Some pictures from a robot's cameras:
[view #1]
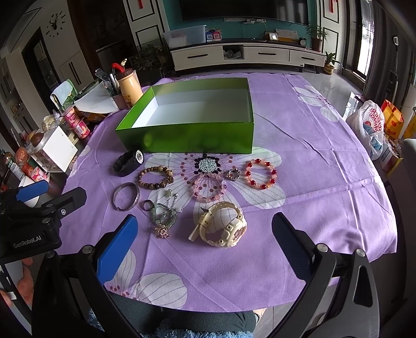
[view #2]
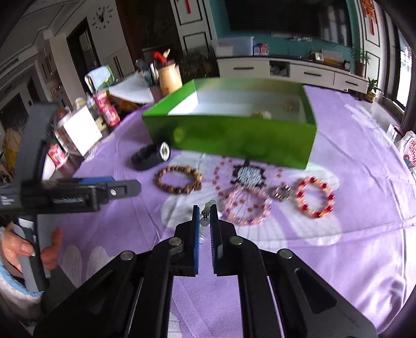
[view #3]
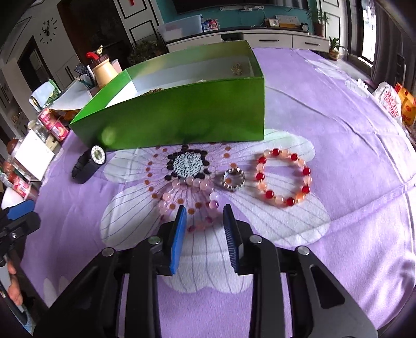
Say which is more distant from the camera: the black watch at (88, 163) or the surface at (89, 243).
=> black watch at (88, 163)
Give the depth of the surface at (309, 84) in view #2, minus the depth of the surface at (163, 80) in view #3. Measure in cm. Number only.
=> 109
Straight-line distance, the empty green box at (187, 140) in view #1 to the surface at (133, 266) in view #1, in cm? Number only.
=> 24
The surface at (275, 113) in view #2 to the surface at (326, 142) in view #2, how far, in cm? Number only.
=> 13
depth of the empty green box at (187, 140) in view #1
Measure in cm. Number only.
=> 29
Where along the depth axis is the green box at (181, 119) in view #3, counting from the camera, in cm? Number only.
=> 15
